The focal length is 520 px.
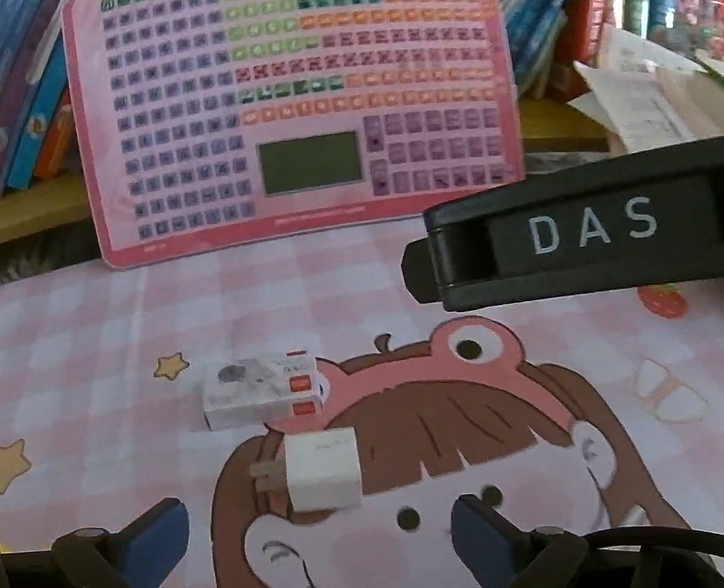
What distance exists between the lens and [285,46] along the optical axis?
334mm

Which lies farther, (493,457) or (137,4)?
(137,4)

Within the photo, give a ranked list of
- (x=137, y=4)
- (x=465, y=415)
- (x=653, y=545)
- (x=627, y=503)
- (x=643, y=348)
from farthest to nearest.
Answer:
(x=137, y=4), (x=643, y=348), (x=465, y=415), (x=627, y=503), (x=653, y=545)

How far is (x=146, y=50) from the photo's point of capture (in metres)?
0.316

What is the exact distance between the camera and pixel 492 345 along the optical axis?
277mm

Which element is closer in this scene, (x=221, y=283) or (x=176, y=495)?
(x=176, y=495)

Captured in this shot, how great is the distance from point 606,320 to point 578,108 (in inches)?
7.46

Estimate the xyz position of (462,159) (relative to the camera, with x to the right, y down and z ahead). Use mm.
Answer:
(75, -101, 375)

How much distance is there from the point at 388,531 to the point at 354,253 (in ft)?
0.647

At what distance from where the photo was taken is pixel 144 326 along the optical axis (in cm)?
30.2

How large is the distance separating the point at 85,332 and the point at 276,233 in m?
0.148

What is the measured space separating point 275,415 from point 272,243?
157 millimetres

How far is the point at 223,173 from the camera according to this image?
348 mm

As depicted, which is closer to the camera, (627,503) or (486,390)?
(627,503)

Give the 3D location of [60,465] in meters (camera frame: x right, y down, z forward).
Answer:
(-0.154, 0.083, 0.222)

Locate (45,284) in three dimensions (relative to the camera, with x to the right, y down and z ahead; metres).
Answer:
(-0.243, -0.016, 0.349)

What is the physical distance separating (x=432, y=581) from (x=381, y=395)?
98 mm

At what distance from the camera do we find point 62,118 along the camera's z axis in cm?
37.7

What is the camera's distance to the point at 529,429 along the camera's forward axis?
23.2cm

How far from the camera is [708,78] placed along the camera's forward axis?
32.5cm

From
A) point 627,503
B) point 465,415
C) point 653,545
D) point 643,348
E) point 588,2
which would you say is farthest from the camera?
point 588,2

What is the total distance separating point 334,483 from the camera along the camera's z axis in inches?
7.48

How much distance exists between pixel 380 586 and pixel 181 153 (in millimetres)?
298
